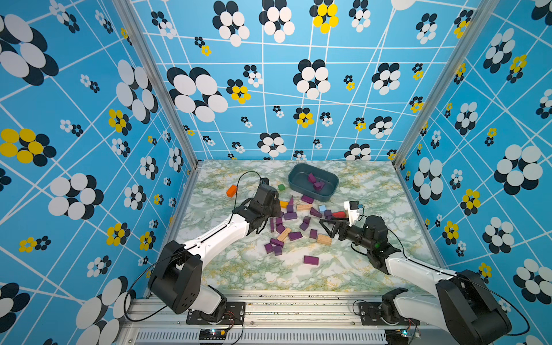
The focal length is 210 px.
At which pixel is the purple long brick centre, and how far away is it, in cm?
(293, 236), 92.5 cm
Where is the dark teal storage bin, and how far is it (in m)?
(331, 180), 1.103 m
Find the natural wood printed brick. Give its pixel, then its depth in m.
(300, 207), 1.025 m
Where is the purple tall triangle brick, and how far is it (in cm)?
(290, 210), 100.8 cm
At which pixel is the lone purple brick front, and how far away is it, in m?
(313, 260), 0.869 m
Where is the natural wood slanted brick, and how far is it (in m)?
(281, 238), 0.926 m
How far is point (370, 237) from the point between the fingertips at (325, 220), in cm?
19.3
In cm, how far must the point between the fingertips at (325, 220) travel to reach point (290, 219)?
21.1
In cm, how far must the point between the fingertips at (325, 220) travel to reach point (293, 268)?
23.3
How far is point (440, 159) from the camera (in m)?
0.942
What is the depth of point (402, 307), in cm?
61.3
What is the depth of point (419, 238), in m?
0.933
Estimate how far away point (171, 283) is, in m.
0.447
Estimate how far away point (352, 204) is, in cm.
75.9
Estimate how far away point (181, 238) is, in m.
0.944
